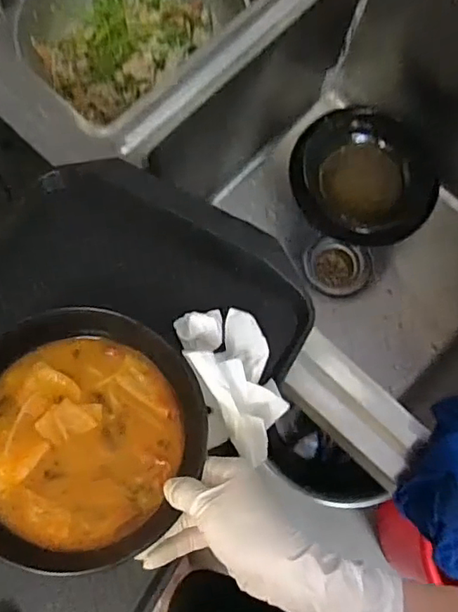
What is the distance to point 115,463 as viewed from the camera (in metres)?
0.395

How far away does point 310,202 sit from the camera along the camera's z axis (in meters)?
0.866

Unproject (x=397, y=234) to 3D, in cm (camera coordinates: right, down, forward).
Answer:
(25.9, -10.6, 87.4)

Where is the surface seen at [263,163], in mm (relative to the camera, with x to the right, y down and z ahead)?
(57, -235, 950)

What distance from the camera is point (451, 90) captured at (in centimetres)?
96.7

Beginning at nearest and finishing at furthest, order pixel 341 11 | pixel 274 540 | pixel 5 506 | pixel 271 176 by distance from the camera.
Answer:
pixel 274 540 → pixel 5 506 → pixel 341 11 → pixel 271 176

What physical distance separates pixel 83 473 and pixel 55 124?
426mm

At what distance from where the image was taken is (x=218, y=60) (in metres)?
0.664

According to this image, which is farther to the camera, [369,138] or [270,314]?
[369,138]

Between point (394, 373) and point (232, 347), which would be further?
point (394, 373)

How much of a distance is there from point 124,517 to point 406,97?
0.853m

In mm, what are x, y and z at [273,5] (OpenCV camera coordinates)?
(52, -359, 709)

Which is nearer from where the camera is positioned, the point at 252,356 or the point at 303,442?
the point at 252,356

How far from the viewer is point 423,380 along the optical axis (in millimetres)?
824

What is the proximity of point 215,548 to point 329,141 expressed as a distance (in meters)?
0.695

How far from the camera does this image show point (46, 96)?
2.145 feet

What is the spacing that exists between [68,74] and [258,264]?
646 millimetres

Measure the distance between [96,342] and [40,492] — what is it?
0.123 metres

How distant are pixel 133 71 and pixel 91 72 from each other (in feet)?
0.233

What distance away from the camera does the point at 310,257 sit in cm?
92.7

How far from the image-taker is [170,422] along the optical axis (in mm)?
410

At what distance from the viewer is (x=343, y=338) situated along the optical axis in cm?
89.3

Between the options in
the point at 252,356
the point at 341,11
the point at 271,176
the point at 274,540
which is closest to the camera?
the point at 274,540
